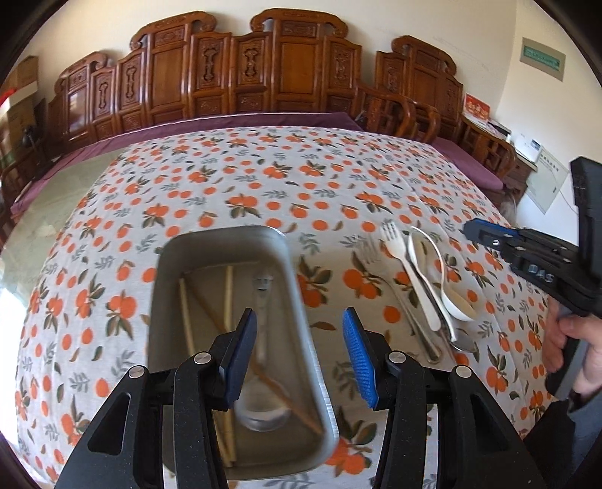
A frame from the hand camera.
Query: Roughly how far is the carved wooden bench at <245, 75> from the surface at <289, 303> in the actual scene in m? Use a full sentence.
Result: The vector from the carved wooden bench at <245, 75> to the surface at <289, 303> has a length of 1.206m.
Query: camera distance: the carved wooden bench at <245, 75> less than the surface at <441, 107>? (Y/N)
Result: Y.
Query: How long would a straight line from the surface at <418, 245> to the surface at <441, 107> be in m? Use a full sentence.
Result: Measured in 3D, the distance from the surface at <418, 245> to the surface at <441, 107> is 1.460m.
